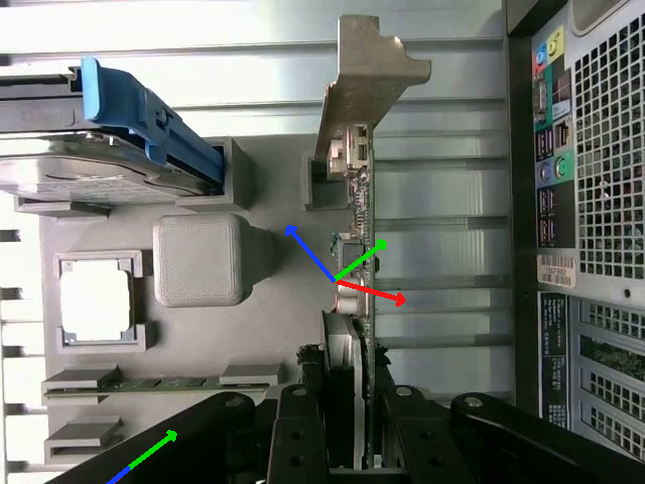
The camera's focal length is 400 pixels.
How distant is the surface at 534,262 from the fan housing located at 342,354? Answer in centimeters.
17.3

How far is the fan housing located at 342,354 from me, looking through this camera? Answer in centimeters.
13.4

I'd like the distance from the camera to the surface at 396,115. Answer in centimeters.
26.4

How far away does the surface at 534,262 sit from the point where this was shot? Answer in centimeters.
24.8

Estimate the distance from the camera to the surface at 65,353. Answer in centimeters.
25.0

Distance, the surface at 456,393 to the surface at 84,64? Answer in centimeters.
26.7

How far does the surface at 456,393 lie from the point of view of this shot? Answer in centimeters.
26.5

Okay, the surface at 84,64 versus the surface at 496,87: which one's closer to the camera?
surface at 84,64

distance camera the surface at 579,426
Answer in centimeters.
24.1

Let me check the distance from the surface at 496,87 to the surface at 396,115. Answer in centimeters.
6.8

